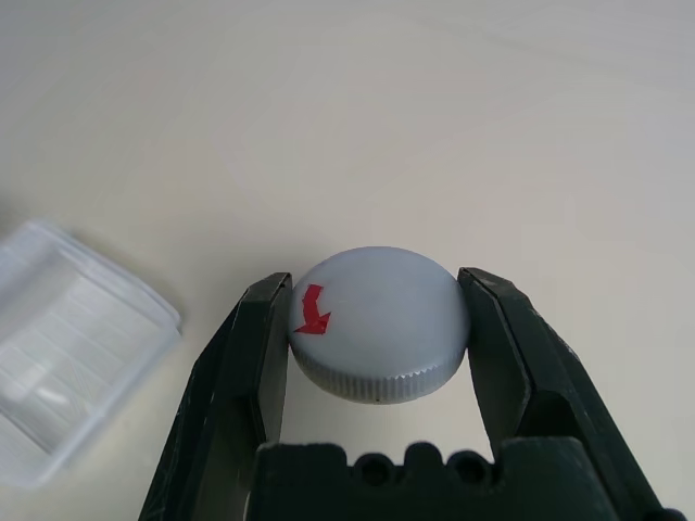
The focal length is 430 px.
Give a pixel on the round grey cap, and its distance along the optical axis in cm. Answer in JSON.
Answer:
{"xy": [379, 314], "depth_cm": 11.0}

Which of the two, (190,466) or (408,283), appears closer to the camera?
(190,466)

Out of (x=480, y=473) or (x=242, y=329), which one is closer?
(x=480, y=473)

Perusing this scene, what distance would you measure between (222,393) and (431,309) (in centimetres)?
5.9

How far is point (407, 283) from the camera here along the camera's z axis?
0.390 ft

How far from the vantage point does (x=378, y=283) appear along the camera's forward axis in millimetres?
119

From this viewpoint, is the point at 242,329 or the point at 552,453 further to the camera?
the point at 242,329

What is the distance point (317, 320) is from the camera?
11.1 centimetres

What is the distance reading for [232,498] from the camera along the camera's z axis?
0.244ft

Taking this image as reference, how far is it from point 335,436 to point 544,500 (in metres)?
0.182

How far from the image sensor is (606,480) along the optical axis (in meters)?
0.062

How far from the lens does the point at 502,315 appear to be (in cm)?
9.6

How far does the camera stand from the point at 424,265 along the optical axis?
125mm

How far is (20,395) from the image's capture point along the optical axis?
0.245 m

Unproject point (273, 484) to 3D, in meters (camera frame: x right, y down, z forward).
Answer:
(-0.009, 0.031, 0.058)

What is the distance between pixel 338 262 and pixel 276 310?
0.102 ft

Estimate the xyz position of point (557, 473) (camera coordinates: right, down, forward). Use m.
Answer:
(0.030, 0.030, 0.058)

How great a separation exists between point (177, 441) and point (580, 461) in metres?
0.062
